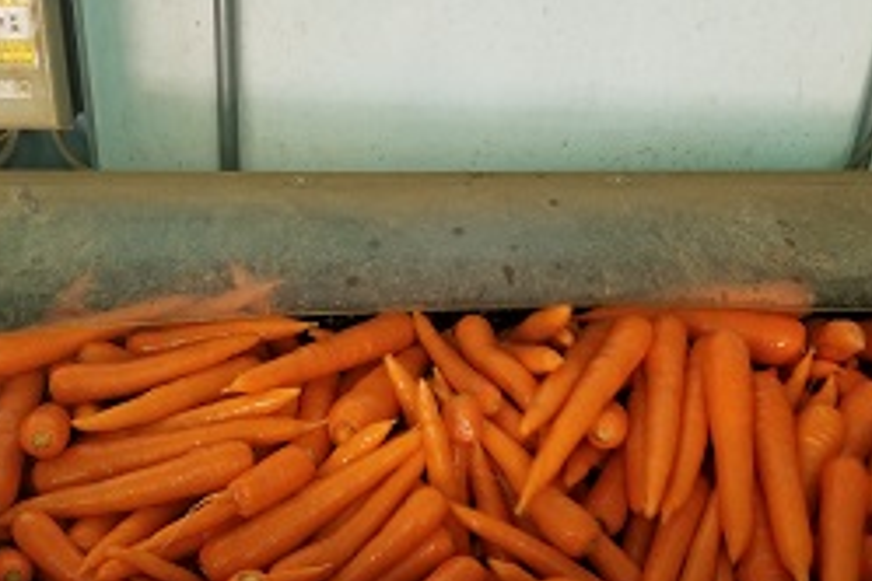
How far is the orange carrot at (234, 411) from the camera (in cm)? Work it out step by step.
Edges: (154, 426), (296, 403)
Actual span ≈ 11.9 cm
Span in the image = √((296 - 154)² + (426 - 403)²) = 144 px
Focal length ≈ 1060 px
Depth = focal length × actual span / span in the image = 1060 × 11.9 / 144 = 87.6 cm
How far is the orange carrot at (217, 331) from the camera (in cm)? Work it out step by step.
Edges: (125, 343), (309, 325)
Actual span ≈ 17.5 cm
Span in the image = √((309 - 125)² + (343 - 325)²) = 185 px
Depth = focal length × actual span / span in the image = 1060 × 17.5 / 185 = 100.3 cm
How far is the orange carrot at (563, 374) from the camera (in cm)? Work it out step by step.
Edges: (599, 322), (522, 440)
Actual span ≈ 12.3 cm
Span in the image = √((599 - 522)² + (440 - 322)²) = 141 px
Depth = focal length × actual span / span in the image = 1060 × 12.3 / 141 = 92.5 cm
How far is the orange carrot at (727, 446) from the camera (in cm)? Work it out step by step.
Edges: (719, 329), (743, 555)
Actual span ≈ 20.1 cm
Span in the image = √((743 - 719)² + (555 - 329)²) = 227 px
Depth = focal length × actual span / span in the image = 1060 × 20.1 / 227 = 93.9 cm
